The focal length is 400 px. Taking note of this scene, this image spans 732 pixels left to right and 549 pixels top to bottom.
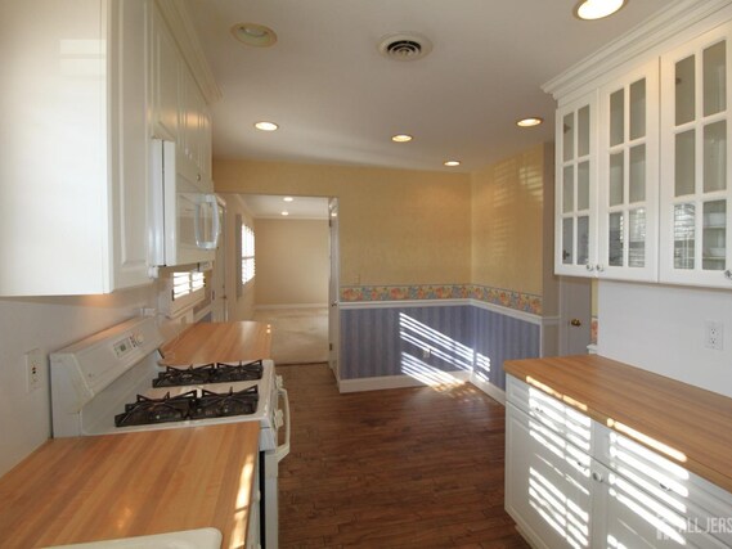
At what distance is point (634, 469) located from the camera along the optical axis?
137cm

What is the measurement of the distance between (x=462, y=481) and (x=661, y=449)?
160 cm

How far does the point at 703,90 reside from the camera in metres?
1.46

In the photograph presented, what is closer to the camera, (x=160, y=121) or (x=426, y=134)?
(x=160, y=121)

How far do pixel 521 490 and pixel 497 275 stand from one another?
247cm

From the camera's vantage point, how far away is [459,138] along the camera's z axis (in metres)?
3.26

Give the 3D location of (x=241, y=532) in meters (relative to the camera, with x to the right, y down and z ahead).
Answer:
(-0.28, 0.58, 0.93)

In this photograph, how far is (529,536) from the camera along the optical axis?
1.95 m

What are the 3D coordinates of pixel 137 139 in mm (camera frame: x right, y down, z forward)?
(-656, -388, 1188)

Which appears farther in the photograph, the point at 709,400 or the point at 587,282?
the point at 587,282

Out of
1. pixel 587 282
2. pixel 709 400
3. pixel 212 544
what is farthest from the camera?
pixel 587 282

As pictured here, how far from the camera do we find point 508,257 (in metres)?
3.95

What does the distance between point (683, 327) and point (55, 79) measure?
96.5 inches

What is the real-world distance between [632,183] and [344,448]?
2.59 meters

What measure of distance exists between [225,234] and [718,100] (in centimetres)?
443

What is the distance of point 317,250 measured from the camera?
423 inches

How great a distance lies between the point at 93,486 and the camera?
3.61ft

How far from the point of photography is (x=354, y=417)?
371 centimetres

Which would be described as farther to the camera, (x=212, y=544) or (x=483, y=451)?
(x=483, y=451)

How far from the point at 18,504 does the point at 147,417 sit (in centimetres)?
47

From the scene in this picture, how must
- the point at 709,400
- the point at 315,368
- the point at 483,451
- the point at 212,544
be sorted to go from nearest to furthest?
the point at 212,544 < the point at 709,400 < the point at 483,451 < the point at 315,368

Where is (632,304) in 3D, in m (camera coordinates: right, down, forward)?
(1.42, 0.16, 2.10)

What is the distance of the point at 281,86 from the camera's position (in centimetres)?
232
